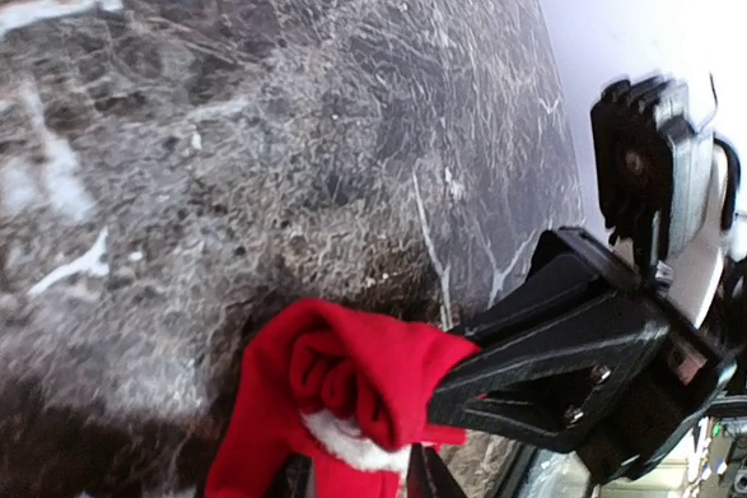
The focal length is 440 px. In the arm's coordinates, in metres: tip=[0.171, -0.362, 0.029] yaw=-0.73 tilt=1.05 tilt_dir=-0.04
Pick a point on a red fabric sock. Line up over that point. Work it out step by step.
Red fabric sock: at (327, 362)
Where the gripper would land: (324, 454)
Gap right in the picture: about -0.001 m
Gap up in the picture: about 0.023 m
Picture right, in the arm's axes = (cos(yaw), sin(yaw)) = (cos(-0.73), sin(-0.73)) = (0.745, -0.667)
Picture up, in the arm's axes = (-sin(yaw), cos(yaw)) = (0.667, 0.745)
Move = gap right * picture right + gap up * picture up = -0.001 * (0.745, -0.667) + 0.023 * (0.667, 0.745) = (0.015, 0.018) m
New position = tip + move = (0.171, -0.362) + (0.015, 0.018) = (0.186, -0.344) m
Distance to move = sqrt(0.015^2 + 0.018^2) = 0.023 m
Lined up before moving (within 0.02 m)? 0.023 >= 0.02, so no
